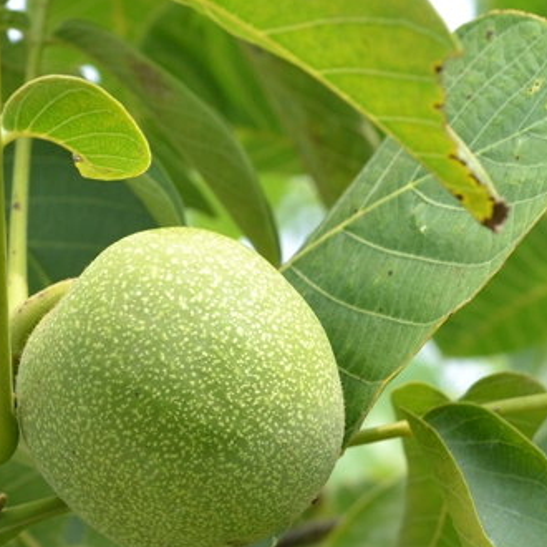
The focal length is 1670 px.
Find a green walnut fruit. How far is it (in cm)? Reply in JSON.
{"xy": [183, 396], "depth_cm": 21.9}
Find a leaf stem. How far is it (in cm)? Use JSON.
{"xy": [531, 405], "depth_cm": 26.7}
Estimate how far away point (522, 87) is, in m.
0.244
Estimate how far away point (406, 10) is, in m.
0.196
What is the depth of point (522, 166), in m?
0.240
